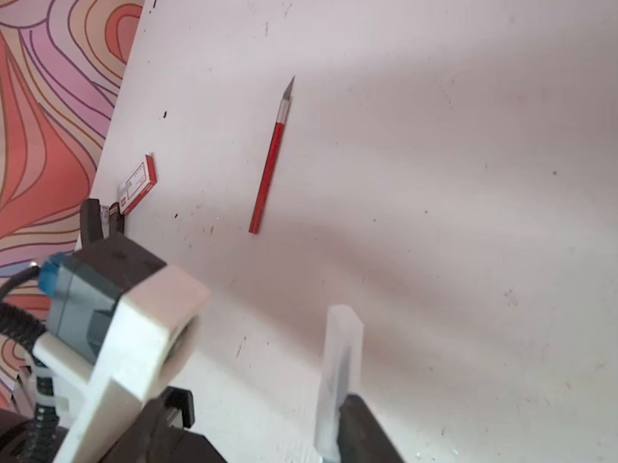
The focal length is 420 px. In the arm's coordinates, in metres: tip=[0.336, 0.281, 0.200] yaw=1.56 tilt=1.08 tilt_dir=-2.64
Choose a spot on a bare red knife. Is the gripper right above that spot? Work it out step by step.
Bare red knife: pixel (286, 101)
Where the gripper would land: (501, 397)
Offset right in the image ≈ -0.130 m
Offset up in the image ≈ 0.225 m
Image right, in the arm's axes = (cos(yaw), sin(yaw)) = (cos(1.56), sin(1.56)) = (0.011, 1.000)
Image up, in the arm's axes = (-sin(yaw), cos(yaw)) = (-1.000, 0.011)
Move = offset right × image right + offset up × image up = -0.130 × (0.011, 1.000) + 0.225 × (-1.000, 0.011) = (-0.226, -0.128) m
Goal = tip + move = (0.336, 0.281) + (-0.226, -0.128) = (0.110, 0.153) m
Distance to move = √((-0.226)² + (-0.128)²) = 0.260 m
Lined up (within 0.02 m)? 0.260 ≥ 0.02, so no
